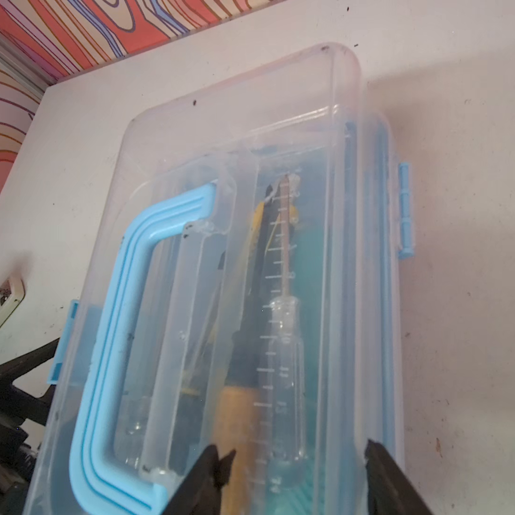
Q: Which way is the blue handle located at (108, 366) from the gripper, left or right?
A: Left
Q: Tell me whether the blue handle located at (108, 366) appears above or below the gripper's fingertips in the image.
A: Above
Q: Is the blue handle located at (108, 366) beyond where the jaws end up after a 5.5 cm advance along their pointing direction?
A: No
